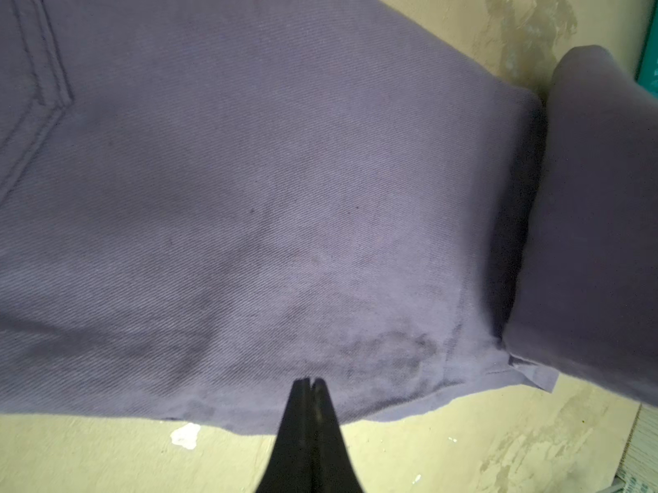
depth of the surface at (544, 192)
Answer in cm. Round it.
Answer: Around 23 centimetres
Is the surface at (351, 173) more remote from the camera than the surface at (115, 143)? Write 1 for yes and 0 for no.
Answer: 1
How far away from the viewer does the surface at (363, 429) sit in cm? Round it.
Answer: Around 22 centimetres
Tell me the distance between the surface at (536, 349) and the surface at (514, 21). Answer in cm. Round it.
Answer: Around 24 centimetres
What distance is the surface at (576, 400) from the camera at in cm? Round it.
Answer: Around 40 centimetres
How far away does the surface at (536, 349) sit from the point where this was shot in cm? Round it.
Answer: Around 23 centimetres
